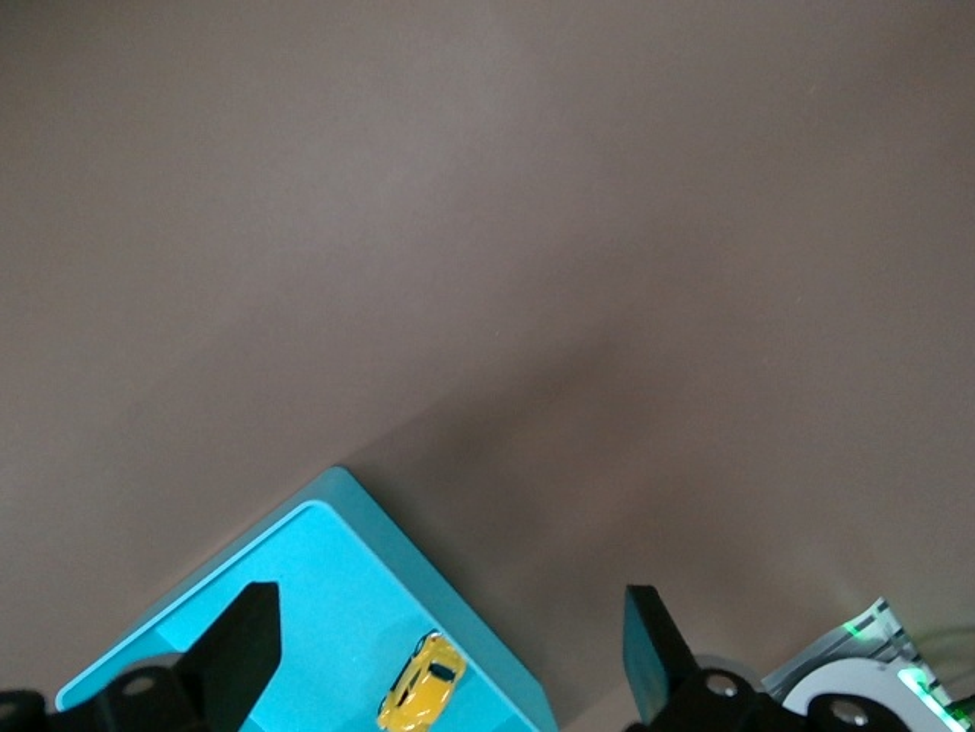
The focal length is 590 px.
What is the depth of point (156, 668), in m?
0.109
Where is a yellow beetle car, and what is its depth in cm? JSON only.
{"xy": [421, 693], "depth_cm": 50.2}
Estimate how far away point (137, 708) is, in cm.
9.7
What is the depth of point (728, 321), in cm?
51.0
